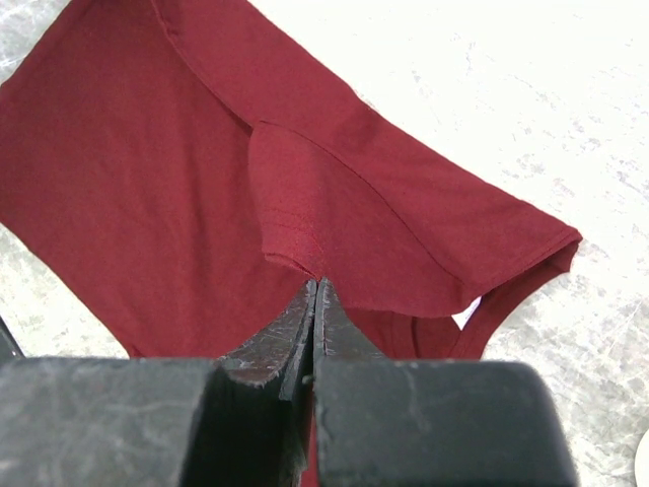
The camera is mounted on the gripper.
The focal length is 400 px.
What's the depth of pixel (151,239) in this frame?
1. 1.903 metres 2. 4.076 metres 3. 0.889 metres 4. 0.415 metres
4
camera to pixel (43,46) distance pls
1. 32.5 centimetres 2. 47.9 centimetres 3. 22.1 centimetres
2
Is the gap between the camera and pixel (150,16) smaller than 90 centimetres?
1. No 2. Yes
2
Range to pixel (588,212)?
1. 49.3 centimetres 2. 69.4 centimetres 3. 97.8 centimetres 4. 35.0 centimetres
4
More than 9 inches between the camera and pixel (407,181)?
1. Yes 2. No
1
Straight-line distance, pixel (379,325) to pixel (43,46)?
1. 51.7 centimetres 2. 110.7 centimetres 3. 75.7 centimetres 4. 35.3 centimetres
1
